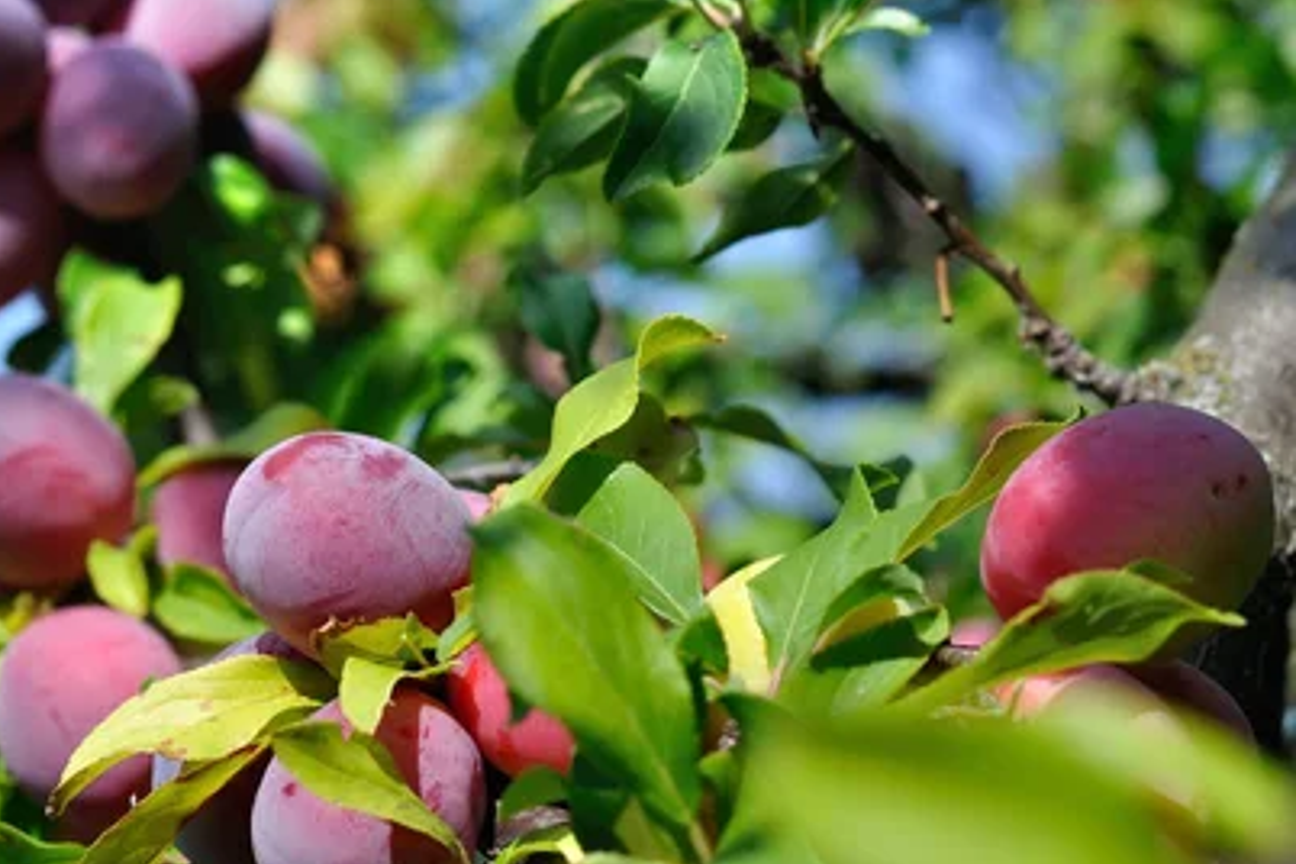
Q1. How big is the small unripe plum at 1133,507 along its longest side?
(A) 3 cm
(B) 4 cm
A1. B

